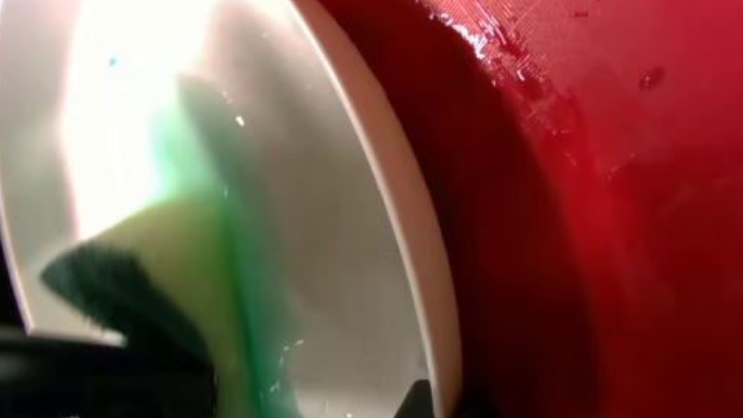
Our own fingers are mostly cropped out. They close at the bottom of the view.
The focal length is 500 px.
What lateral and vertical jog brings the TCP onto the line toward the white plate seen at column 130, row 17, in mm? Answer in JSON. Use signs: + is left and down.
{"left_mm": 80, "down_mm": -65}
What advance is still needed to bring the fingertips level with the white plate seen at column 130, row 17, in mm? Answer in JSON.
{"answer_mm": 62}
